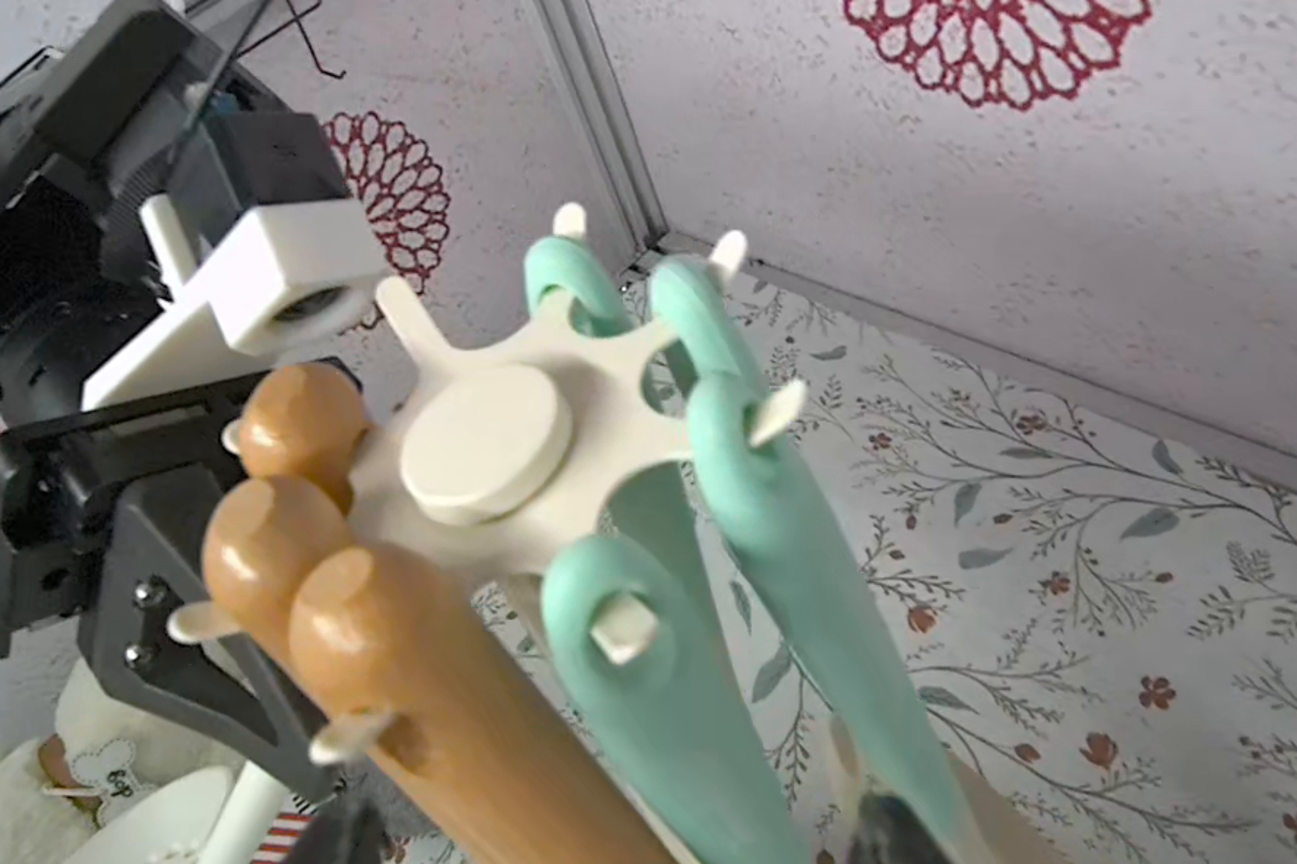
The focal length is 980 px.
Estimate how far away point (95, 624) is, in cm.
25.5
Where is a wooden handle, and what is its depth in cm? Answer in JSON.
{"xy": [306, 421], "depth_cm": 16.4}
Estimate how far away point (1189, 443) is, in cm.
58.2
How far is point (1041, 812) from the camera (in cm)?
46.4
